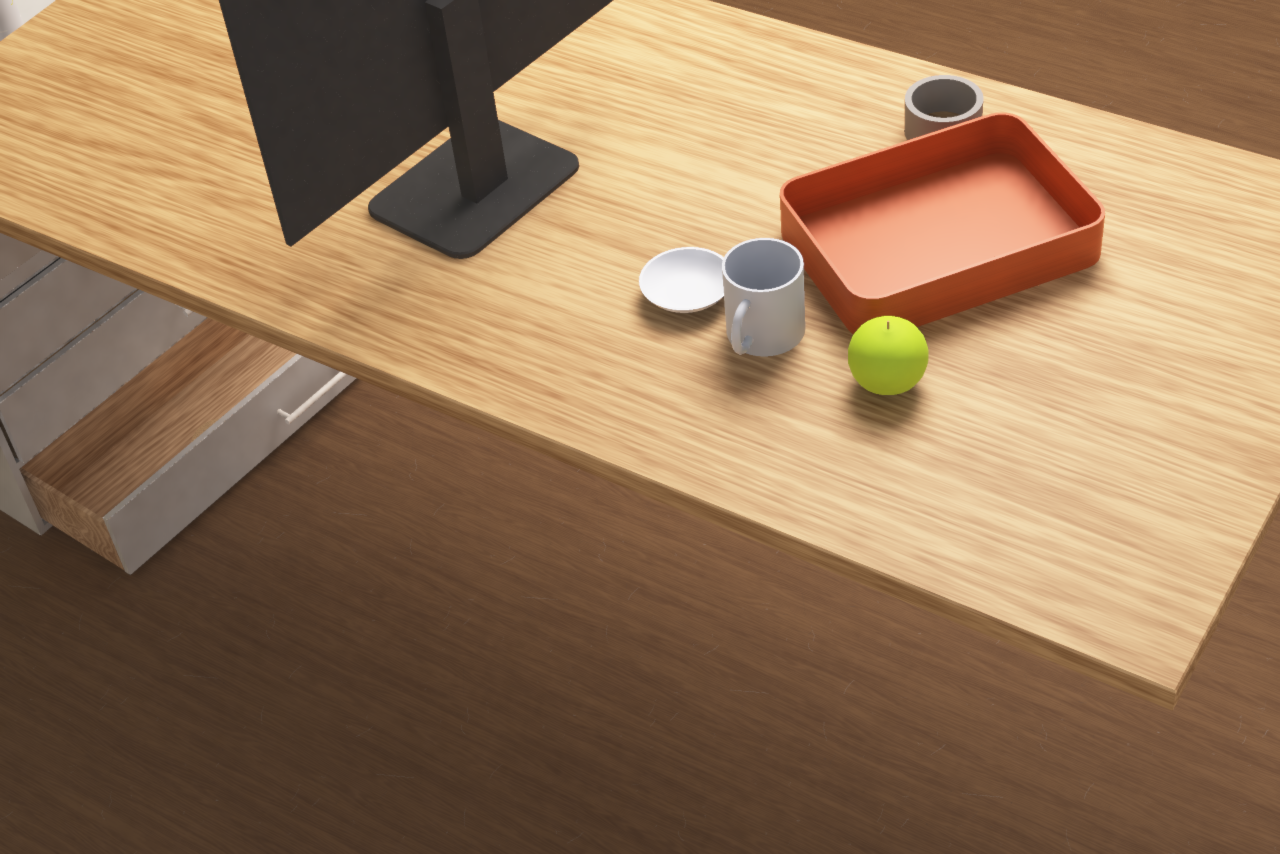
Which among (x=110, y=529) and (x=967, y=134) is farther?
(x=110, y=529)

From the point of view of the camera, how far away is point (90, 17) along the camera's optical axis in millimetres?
2698

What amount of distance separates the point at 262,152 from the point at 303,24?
13.9cm

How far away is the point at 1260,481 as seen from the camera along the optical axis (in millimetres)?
1945

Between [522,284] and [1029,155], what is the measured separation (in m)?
0.602

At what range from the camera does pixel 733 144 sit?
238.6 cm

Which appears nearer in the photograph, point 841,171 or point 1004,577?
point 1004,577

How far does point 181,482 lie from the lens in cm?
315.3

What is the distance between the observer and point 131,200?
240.8 centimetres

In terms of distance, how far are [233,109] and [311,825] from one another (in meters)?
1.006

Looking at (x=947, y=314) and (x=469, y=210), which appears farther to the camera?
(x=469, y=210)

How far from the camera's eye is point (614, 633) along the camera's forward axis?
2997 mm

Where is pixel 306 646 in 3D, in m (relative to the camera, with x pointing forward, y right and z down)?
(3.029, -0.508, 0.335)

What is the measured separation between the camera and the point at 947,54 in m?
3.947

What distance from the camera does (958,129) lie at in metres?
2.281

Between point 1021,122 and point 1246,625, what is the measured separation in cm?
100.6

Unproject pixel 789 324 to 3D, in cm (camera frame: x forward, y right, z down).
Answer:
(210.4, 15.8, -10.9)
